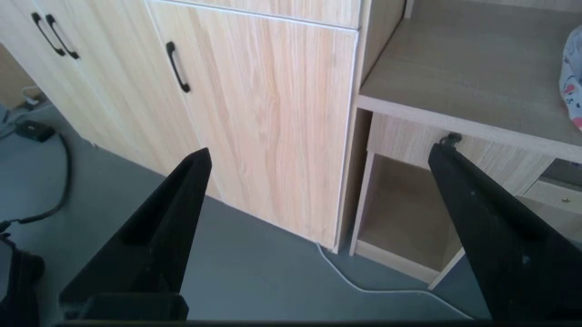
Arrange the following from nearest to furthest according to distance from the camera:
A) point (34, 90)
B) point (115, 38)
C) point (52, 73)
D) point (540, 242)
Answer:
point (540, 242) → point (115, 38) → point (52, 73) → point (34, 90)

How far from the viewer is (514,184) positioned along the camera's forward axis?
527 millimetres

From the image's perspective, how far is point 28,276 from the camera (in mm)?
898

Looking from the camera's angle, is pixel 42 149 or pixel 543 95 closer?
pixel 543 95

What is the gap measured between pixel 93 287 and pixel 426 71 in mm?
599

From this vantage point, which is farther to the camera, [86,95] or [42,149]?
[42,149]

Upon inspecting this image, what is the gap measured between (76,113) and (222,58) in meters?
0.84

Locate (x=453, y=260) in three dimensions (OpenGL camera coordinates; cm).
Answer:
(42.3, -23.4, -78.9)

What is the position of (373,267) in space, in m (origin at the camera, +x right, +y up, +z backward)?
(0.269, -0.321, -1.000)

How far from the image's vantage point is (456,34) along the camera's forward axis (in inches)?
24.40

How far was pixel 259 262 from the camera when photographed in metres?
1.00

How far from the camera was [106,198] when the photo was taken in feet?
3.74

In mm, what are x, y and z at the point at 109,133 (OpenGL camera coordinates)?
(-677, 140, -1093)

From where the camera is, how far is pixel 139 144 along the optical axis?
1.05 m

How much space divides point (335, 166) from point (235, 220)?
1.812ft

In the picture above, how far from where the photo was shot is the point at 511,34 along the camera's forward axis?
2.001 ft

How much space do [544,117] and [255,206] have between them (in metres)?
0.76

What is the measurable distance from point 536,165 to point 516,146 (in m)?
0.05

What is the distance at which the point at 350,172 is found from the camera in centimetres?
69.4

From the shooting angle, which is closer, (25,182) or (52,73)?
(52,73)

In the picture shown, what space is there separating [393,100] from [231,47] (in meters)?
0.31

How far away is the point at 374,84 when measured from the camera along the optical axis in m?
0.53

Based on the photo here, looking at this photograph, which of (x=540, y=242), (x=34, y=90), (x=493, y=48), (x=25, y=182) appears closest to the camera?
(x=540, y=242)
